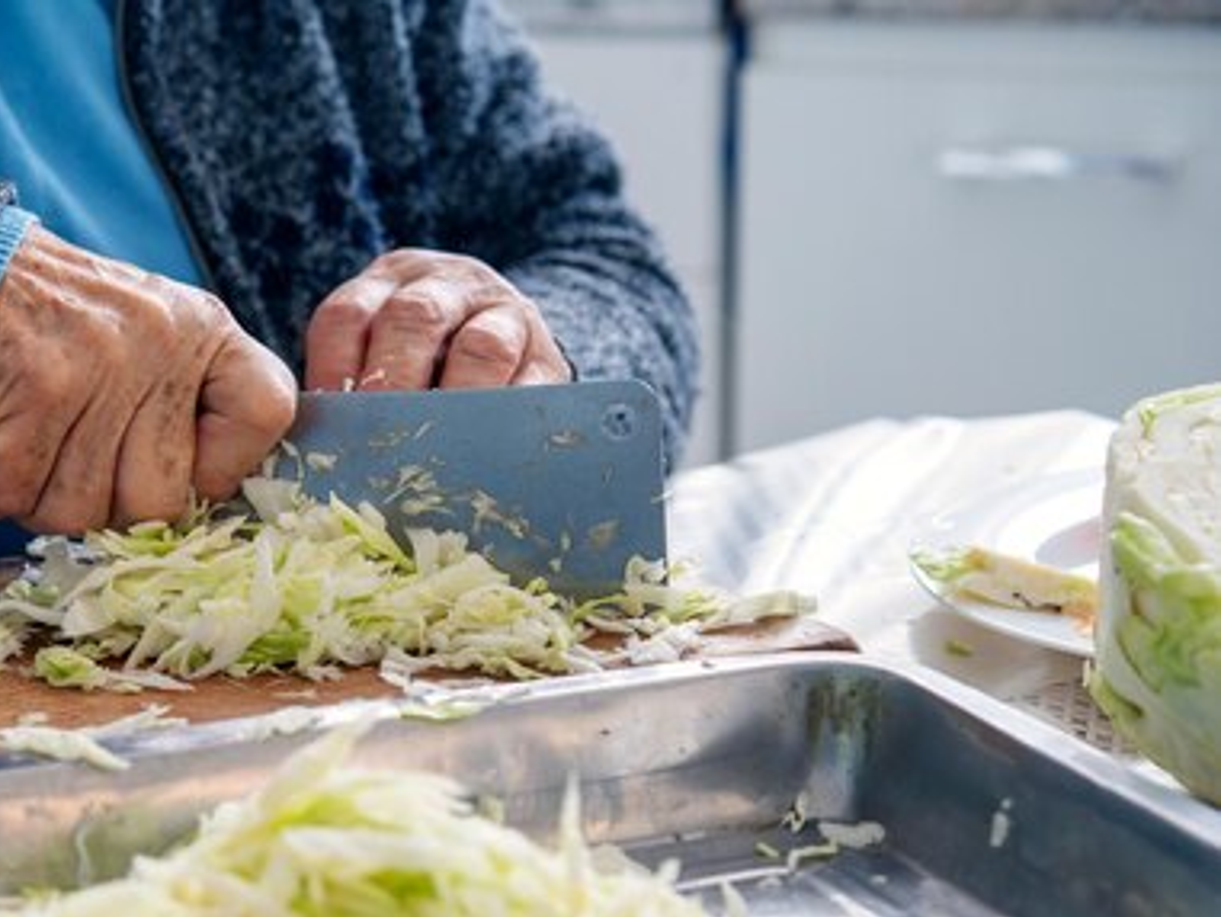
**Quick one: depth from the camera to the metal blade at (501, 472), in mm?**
Close to 1135 mm.

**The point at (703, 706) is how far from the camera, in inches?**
Close to 39.5 in.

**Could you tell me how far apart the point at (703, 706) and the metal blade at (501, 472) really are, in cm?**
They're about 16.0 cm apart.

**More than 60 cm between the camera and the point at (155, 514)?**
yes

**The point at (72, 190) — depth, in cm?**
131.1 cm or so.

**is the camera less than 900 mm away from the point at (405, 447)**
no

